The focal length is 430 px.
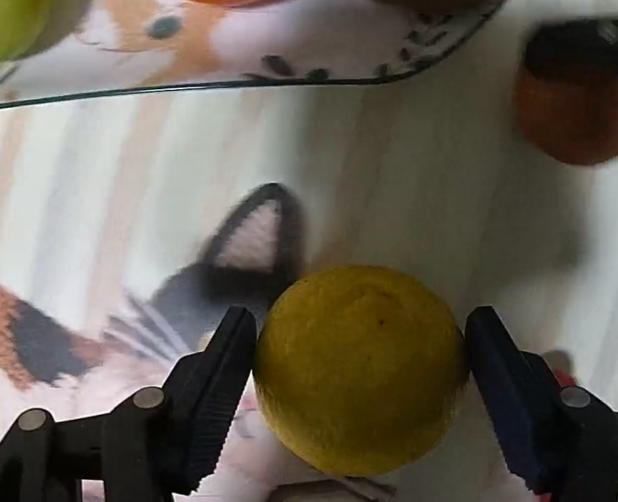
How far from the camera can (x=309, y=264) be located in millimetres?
152

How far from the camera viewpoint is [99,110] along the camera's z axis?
146 millimetres

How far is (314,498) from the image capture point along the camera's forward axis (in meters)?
0.158

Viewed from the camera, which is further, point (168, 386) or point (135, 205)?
point (135, 205)

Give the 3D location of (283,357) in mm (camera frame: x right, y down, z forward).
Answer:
(-7, 26, 103)

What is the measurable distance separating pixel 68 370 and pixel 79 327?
2.1 cm

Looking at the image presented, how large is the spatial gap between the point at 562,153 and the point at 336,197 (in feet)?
0.274

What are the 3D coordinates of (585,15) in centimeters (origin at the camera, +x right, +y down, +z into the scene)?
(13.1, -11.1, 14.8)

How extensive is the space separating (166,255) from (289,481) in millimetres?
102

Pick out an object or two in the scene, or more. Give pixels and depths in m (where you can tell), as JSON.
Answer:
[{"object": "glass plate", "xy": [93, 86]}, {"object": "yellow citrus fruit", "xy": [361, 369], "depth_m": 0.095}, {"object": "cat-pattern mat", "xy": [10, 341], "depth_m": 0.151}]

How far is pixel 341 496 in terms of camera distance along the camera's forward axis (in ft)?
0.520

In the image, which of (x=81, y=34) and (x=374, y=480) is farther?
(x=374, y=480)

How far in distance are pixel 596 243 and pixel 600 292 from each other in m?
0.023

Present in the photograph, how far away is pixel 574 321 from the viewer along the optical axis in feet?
0.515

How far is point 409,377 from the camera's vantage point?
0.313 feet

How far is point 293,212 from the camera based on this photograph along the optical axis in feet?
0.494

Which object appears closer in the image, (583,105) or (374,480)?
(583,105)

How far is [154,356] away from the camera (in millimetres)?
153
